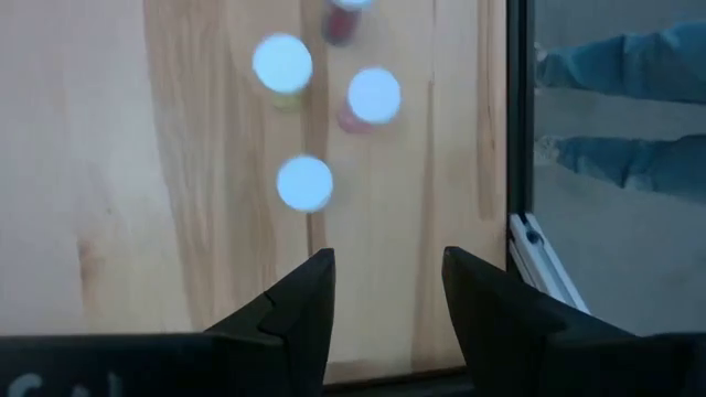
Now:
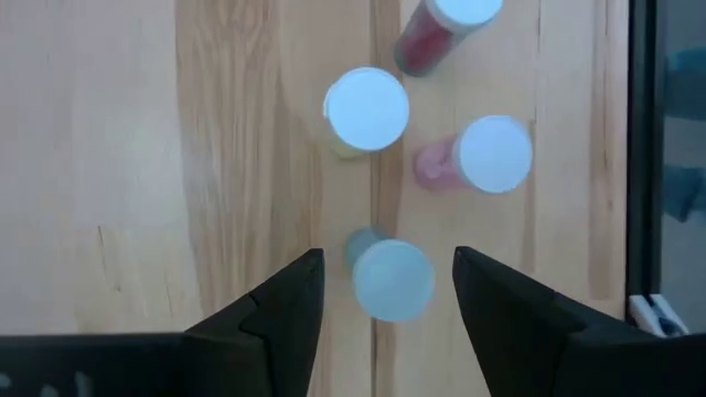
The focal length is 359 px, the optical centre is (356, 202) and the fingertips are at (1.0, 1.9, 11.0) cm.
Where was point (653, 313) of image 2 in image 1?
[524, 228]
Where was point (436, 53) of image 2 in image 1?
[348, 26]
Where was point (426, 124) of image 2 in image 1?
[344, 84]
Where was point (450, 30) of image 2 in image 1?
[344, 8]
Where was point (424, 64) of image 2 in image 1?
[340, 35]
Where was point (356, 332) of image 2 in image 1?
[295, 230]
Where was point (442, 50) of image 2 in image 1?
[352, 22]
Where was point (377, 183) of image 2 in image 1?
[308, 126]
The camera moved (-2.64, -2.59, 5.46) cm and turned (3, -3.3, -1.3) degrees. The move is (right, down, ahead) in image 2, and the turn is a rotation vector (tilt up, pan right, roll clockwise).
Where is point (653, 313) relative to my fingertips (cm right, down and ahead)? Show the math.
Match in image 1: (524, 228)
Lens distortion: small
Corrected for the turn = (524, 228) rotated by (-3, 3.3, 1.3) degrees = (550, 252)
Shift in x = 550 - 653 = -103 px
Pixels from centre = 550 - 356 = 194 px
Depth = (focal length * move right - pixels from centre * move ahead) / shift = (359 * (-2.64) - 194 * 5.46) / (-103) = (-947.76 - 1059.24) / (-103) = -2007 / (-103) = 19.5 cm
Right of the camera ≈ 16.4 cm
Down from the camera ≈ 6.2 cm
Offset = (right, down, depth) - fingertips = (16.4, 6.2, 19.5) - (1.0, 1.9, 11.0) = (15.4, 4.3, 8.5) cm
Between the fingers? no
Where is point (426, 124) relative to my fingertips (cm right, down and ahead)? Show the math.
Match in image 1: (344, 84)
Lens distortion: small
Corrected for the turn = (344, 84) rotated by (-3, 3.3, 1.3) degrees = (367, 104)
Shift in x = 367 - 426 = -59 px
Pixels from centre = 367 - 356 = 11 px
Depth = (focal length * move right - pixels from centre * move ahead) / shift = (359 * (-2.64) - 11 * 5.46) / (-59) = (-947.76 - 60.06) / (-59) = -1007.82 / (-59) = 17.1 cm
Right of the camera = (x - centre x) * depth / focal length = (426 - 356) * 17.1 / 359 = 3.3 cm
Down from the camera = (y - centre y) * depth / focal length = (124 - 202) * 17.1 / 359 = -3.7 cm
Offset = (right, down, depth) - fingertips = (3.3, -3.7, 17.1) - (1.0, 1.9, 11.0) = (2.3, -5.6, 6.1) cm
Between the fingers? no
